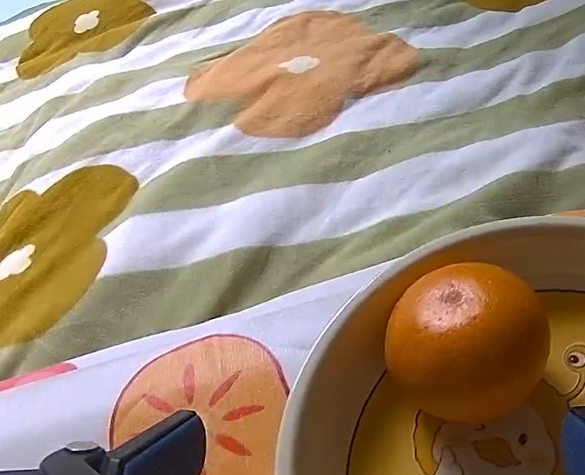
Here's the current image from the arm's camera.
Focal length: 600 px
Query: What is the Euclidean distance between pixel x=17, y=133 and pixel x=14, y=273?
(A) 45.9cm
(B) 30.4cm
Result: (B)
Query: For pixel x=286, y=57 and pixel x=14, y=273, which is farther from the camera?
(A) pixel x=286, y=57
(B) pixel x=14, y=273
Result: (A)
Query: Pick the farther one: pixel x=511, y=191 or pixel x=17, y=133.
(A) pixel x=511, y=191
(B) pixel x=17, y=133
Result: (B)
